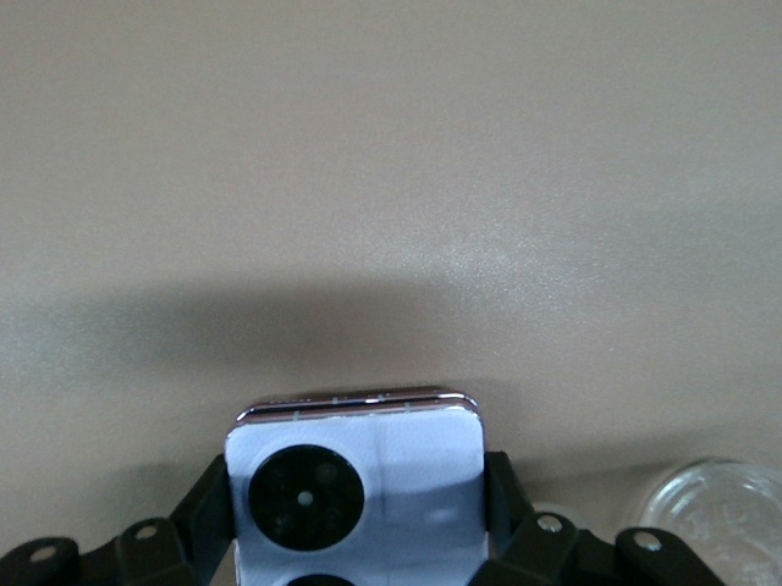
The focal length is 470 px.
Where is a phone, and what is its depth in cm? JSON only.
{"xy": [357, 488], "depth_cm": 13.3}
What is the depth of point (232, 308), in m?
0.16
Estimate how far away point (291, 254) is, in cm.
15.8
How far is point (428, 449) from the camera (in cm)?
13.5
